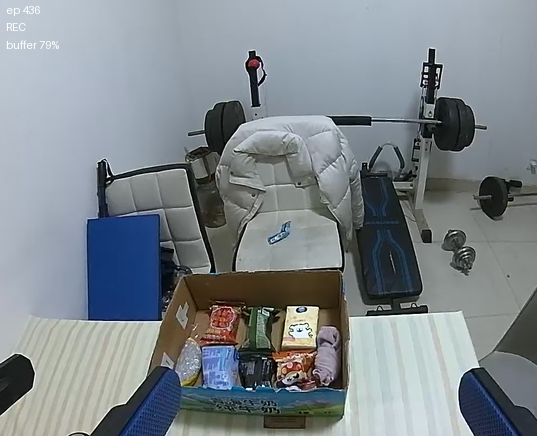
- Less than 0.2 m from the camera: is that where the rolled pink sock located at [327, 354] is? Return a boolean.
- false
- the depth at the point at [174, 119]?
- 1.79 m
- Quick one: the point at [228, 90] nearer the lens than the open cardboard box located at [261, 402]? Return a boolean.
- false
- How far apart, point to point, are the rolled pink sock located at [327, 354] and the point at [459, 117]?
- 1.45 m
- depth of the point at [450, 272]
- 1.53 m
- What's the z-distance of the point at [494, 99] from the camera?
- 1.70 m
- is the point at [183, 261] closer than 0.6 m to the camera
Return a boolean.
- false
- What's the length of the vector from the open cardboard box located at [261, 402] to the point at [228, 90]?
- 1.85 m
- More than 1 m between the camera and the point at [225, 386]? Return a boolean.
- false
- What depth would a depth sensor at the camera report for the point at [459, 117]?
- 1.44 m
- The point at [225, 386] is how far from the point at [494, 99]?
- 2.18 m
